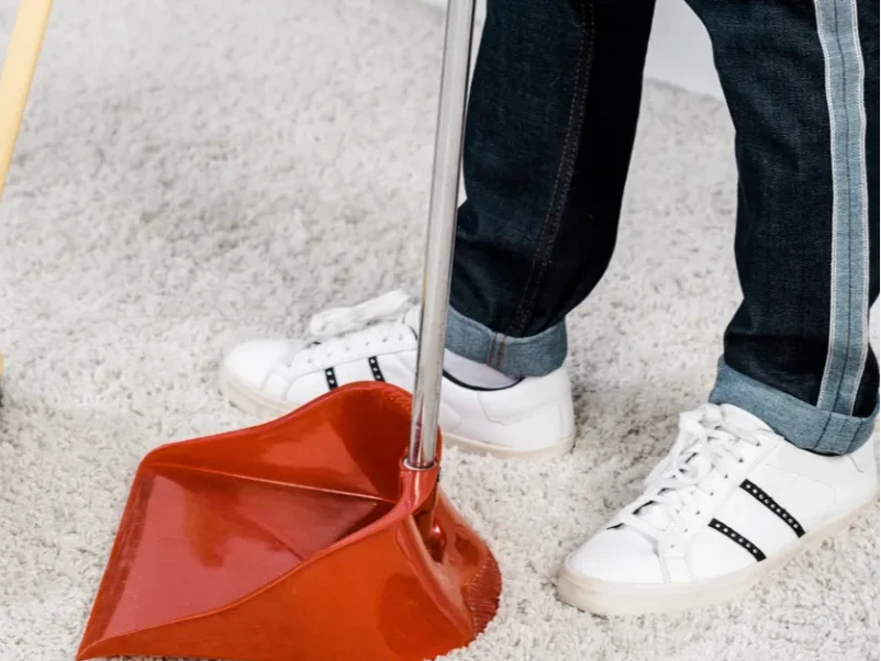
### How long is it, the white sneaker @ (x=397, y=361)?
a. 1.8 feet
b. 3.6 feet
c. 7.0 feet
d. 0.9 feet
d

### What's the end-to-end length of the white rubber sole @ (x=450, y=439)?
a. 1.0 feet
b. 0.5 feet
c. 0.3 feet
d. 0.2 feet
a

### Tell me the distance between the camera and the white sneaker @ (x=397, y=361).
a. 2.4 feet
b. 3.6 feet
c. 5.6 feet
c

